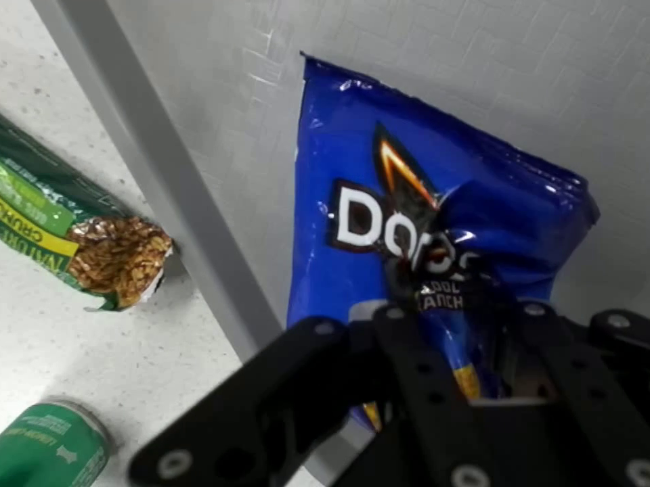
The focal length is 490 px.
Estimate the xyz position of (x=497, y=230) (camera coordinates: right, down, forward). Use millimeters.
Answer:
(50, -4, 142)

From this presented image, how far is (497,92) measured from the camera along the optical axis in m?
0.183

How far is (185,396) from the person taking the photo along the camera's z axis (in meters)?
0.281

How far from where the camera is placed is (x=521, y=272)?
0.483 ft

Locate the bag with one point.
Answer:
(349, 148)

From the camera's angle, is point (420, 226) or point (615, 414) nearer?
point (615, 414)

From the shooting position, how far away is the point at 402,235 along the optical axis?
0.483ft

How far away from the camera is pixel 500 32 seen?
17.5 centimetres

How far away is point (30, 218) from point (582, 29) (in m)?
0.232

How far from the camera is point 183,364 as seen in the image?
272mm

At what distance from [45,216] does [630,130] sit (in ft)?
0.781

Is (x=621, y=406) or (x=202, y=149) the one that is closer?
(x=621, y=406)

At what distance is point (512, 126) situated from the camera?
18.7cm

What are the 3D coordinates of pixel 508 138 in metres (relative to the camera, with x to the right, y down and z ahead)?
(0.071, -0.041, 0.189)

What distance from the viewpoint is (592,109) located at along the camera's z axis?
0.588 ft

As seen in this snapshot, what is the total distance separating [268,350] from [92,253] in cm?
14.0

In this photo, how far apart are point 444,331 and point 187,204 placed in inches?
5.03

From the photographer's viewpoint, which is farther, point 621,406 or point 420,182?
point 420,182
